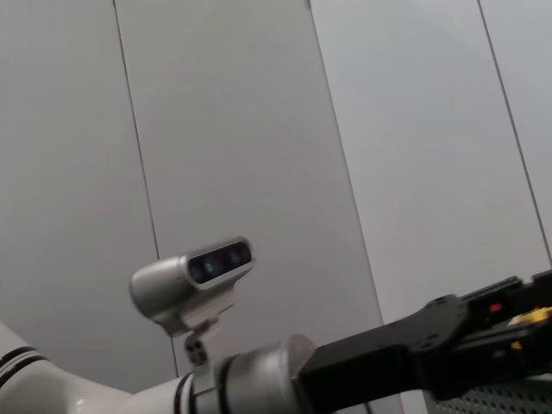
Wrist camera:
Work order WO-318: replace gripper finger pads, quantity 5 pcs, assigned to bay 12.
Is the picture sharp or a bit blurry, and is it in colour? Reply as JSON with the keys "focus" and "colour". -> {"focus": "a bit blurry", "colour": true}
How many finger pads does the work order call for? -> 5 pcs
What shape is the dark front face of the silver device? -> It is an elongated shape with rounded ends, like a pill.
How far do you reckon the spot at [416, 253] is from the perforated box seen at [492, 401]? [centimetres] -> 51.7
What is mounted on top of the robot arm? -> A silver camera-like device with a dark glossy front is mounted on the arm.
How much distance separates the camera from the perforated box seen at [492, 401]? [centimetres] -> 40.4
